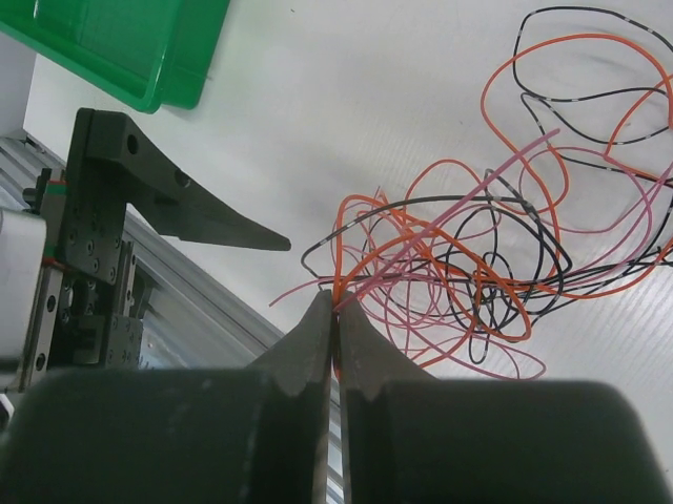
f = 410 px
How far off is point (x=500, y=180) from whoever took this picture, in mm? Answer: About 283mm
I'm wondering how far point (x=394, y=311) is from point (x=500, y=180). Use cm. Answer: About 12.6cm
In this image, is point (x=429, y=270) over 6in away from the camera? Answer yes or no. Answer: Yes
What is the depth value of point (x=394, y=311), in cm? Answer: About 32.9cm
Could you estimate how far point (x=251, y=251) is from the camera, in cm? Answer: About 39.3cm
